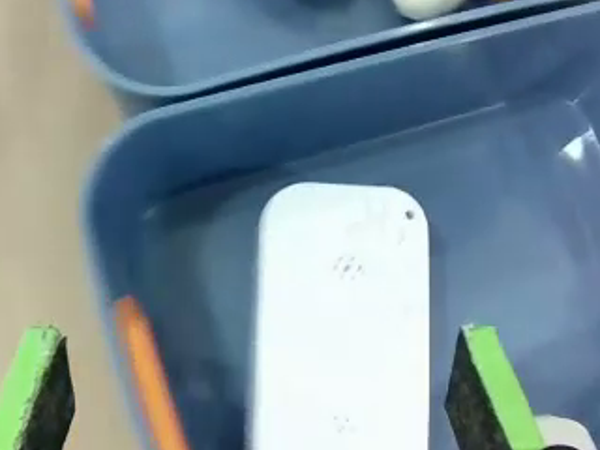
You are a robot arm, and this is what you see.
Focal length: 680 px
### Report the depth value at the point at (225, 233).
Its depth is about 0.327 m.

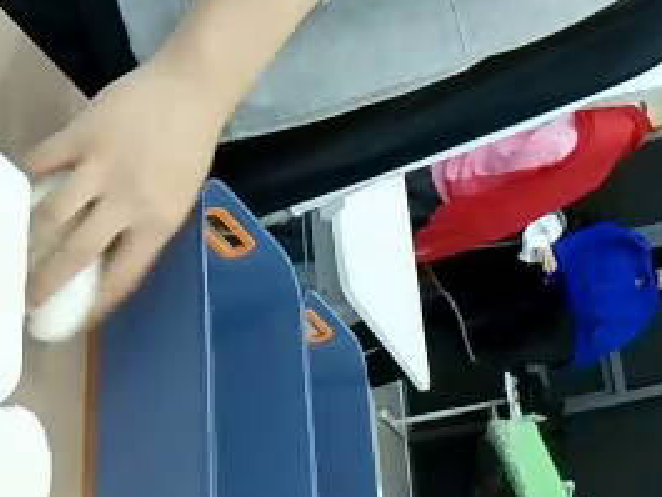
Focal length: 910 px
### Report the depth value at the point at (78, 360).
Its depth is about 0.600 m.

